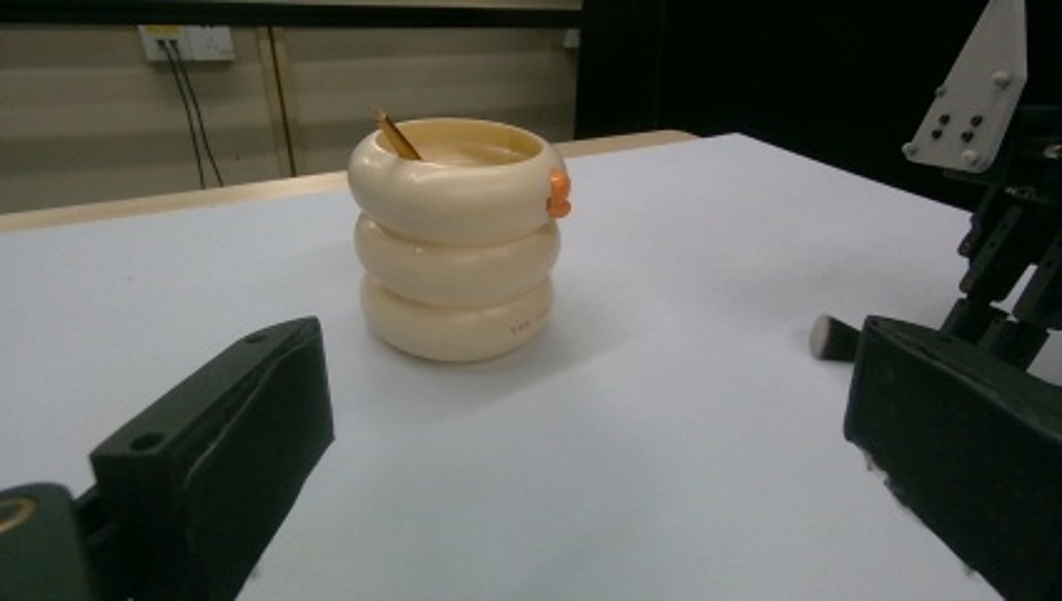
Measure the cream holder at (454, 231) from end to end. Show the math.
Actual size ≈ 12.7 cm
Opposite edges: (458, 121), (458, 359)
Apparent size = 359 − 121 = 238 px
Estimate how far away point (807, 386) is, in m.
0.278
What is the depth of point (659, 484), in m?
0.219
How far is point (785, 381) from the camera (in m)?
0.281
